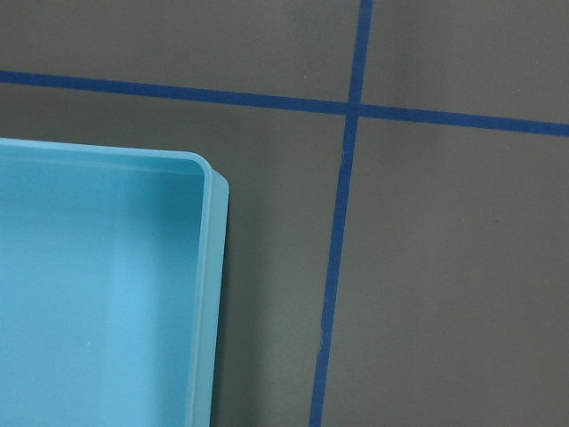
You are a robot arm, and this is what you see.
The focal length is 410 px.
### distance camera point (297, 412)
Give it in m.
0.355 metres.

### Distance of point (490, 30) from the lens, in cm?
33.4 centimetres.

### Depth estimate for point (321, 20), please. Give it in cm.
34.0 centimetres.

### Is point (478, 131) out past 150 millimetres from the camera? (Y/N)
Y.

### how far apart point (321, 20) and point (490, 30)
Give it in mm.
138 millimetres.

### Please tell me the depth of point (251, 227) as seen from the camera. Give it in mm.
350 millimetres.

